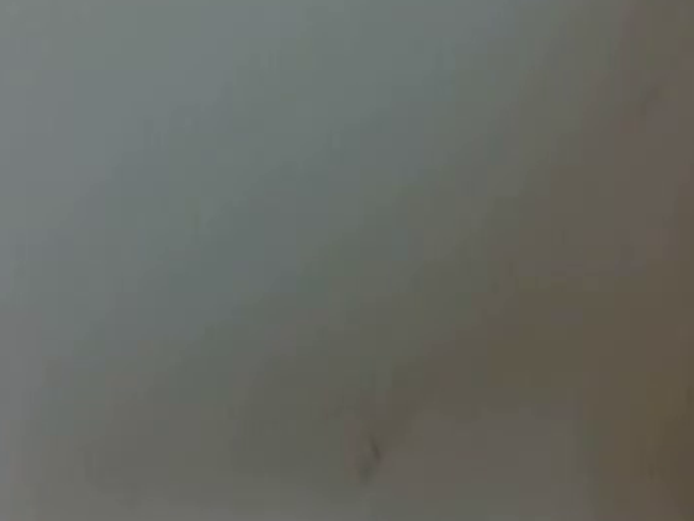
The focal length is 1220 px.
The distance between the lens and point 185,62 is 4.3 in.
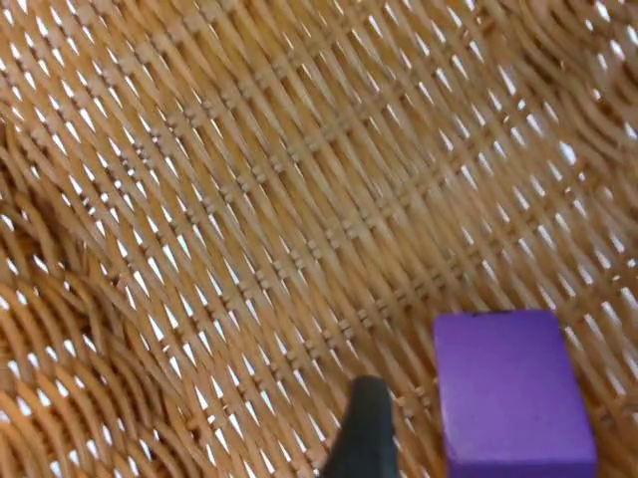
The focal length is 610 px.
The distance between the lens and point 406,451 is 7.7 in.
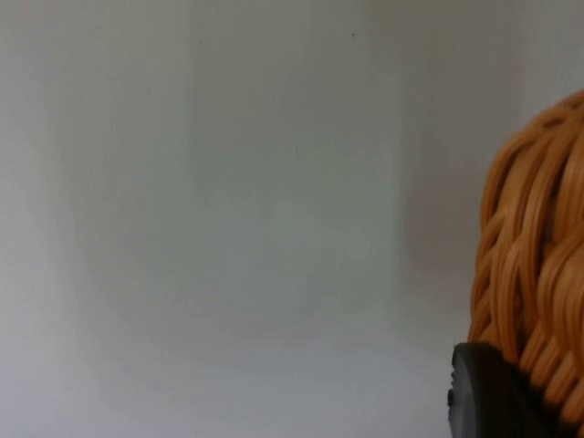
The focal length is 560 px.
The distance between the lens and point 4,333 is 7.8 in.
